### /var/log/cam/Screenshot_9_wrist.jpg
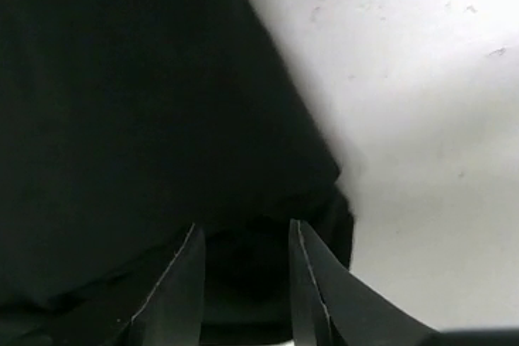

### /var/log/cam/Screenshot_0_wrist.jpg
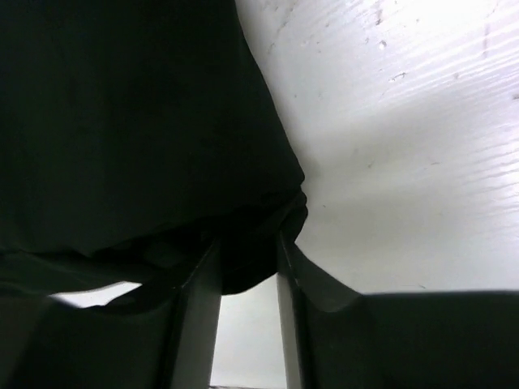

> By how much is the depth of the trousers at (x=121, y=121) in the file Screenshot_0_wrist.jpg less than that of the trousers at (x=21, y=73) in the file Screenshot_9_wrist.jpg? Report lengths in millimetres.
45
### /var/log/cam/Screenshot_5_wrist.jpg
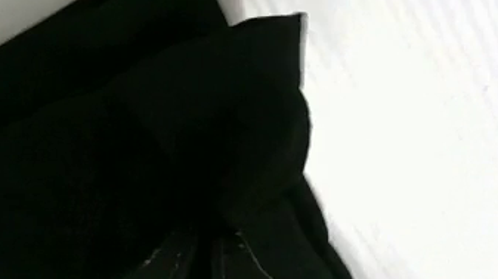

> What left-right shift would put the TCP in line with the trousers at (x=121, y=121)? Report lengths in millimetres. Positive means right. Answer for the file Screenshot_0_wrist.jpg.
-74
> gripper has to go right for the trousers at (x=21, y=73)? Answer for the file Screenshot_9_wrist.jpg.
no
